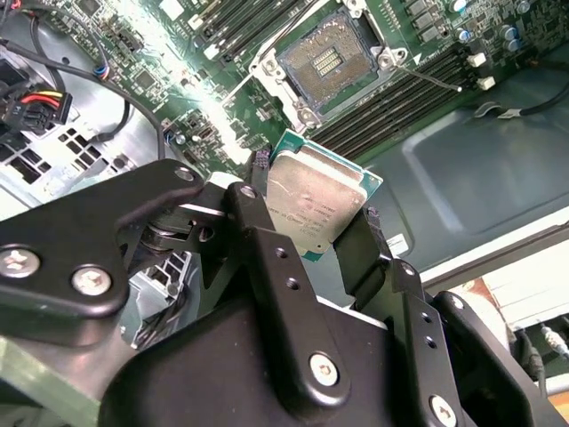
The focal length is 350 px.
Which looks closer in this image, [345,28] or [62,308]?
[62,308]

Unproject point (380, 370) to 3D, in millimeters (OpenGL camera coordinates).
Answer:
(22, -36, -79)

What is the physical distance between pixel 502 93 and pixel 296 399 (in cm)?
28.4

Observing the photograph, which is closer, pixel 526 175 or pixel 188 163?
pixel 526 175

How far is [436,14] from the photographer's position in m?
0.243

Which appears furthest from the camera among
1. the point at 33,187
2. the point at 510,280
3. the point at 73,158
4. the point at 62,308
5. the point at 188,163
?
the point at 510,280

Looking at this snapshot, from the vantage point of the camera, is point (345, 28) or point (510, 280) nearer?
point (345, 28)

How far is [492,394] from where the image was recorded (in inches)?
3.57

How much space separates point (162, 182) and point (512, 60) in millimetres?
280

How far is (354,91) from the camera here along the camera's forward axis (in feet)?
0.899

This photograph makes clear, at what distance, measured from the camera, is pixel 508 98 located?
25.3cm

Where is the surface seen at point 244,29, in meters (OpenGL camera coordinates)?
(-0.028, 0.129, -0.249)

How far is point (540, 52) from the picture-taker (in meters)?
0.255

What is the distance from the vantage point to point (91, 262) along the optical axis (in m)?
0.065

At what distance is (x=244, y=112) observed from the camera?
0.287 m

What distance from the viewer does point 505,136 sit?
23.4 cm

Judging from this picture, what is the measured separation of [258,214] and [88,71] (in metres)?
0.251

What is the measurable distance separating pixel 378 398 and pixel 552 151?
20.3 centimetres

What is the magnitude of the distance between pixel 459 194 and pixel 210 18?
206mm

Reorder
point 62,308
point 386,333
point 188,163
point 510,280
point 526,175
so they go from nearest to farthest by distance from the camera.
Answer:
1. point 62,308
2. point 386,333
3. point 526,175
4. point 188,163
5. point 510,280

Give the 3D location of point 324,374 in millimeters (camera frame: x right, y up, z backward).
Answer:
(7, -29, -63)

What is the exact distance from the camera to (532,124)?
0.226 meters

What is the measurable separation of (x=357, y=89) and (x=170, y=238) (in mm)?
219
